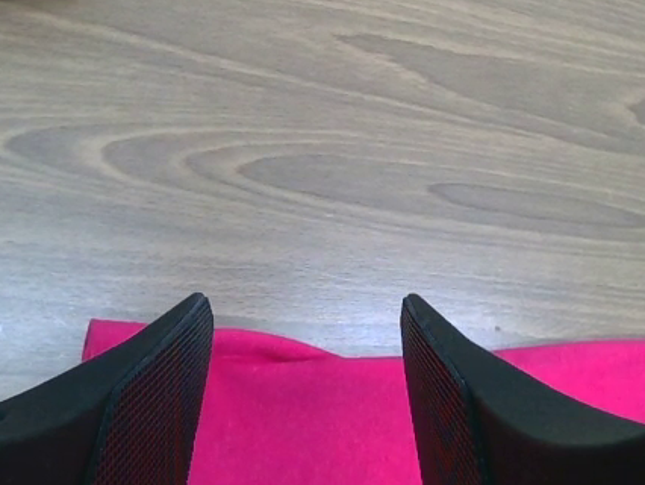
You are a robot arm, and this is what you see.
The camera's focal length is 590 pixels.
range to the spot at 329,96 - 28.5 centimetres
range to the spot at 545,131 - 32.7 centimetres
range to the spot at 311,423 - 24.4 centimetres
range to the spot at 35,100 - 23.9 centimetres
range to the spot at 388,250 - 27.9 centimetres
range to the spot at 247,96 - 27.1 centimetres
